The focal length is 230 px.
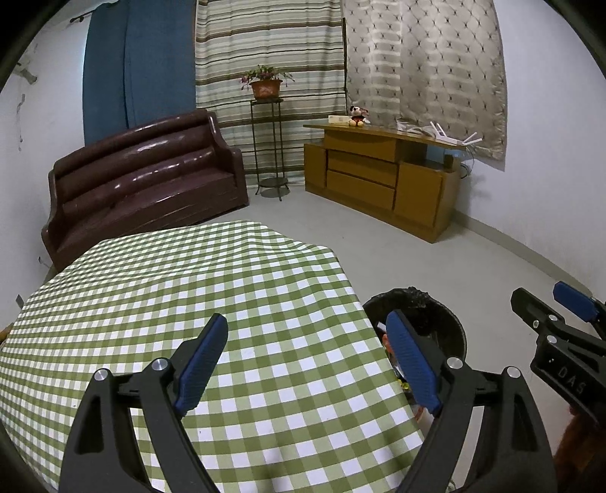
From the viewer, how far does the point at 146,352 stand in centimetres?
21.3

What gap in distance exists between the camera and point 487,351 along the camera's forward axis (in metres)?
0.705

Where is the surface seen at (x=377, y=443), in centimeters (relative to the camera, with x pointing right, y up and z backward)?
(5.9, -15.4, -13.8)

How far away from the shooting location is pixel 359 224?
1.629 metres

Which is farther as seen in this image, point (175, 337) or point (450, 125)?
point (450, 125)

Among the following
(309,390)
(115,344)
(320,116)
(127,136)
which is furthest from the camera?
(320,116)

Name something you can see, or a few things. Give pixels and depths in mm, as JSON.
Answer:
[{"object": "brown leather sofa", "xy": [144, 182], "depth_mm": 1602}, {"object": "plush toy", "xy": [356, 115], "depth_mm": 1622}, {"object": "green checked tablecloth", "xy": [171, 302], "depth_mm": 281}, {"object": "bin", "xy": [439, 318], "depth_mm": 391}, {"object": "tall plant stand", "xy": [267, 151], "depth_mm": 2063}, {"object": "wooden cabinet", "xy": [383, 178], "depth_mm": 1471}]

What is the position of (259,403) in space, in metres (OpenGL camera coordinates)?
(-0.042, -0.132, -0.175)

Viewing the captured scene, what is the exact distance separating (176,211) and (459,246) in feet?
6.834

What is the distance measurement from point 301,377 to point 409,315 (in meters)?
0.313

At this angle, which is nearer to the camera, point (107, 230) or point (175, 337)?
point (175, 337)

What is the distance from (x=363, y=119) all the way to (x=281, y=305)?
182.5 cm

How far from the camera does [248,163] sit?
6.911 feet

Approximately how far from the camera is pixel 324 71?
176.7 cm

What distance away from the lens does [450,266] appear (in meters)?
1.191

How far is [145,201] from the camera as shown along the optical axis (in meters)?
1.443

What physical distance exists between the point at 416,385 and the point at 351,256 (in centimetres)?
126.7

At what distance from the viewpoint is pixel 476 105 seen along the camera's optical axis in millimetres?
1055
